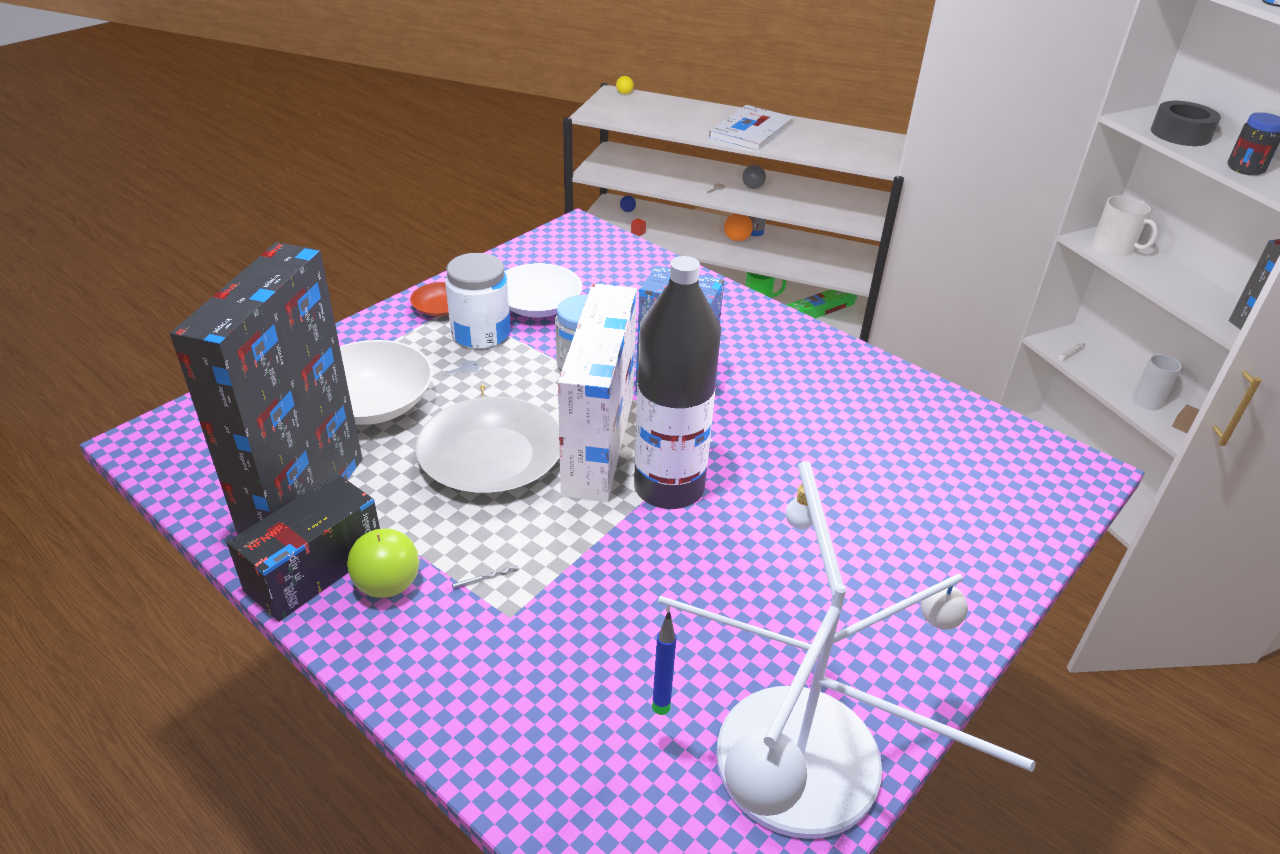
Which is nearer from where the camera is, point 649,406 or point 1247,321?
point 649,406

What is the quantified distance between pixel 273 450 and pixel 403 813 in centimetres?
97.5

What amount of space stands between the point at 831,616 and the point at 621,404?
0.505 metres

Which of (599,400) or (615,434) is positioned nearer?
(599,400)

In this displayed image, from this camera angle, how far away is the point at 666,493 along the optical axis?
1147 millimetres

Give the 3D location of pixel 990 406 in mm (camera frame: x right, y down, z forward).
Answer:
(483, -28, 1338)

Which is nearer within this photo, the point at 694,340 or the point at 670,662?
the point at 670,662

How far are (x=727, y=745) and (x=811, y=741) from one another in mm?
80

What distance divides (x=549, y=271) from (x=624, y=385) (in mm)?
395

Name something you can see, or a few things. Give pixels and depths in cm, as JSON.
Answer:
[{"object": "key", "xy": [465, 368], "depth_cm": 135.9}, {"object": "ball", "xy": [765, 773], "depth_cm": 64.4}]

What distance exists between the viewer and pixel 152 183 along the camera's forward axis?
353.8 cm

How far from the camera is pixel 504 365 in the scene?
1373mm

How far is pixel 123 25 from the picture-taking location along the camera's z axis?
4.822 meters

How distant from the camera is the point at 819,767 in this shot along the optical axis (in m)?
0.892

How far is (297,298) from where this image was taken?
99.8 cm

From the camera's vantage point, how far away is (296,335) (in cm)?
101.0

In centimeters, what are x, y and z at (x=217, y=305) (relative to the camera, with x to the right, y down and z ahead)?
(-40.7, -11.7, 93.4)

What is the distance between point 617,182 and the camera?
2343 millimetres
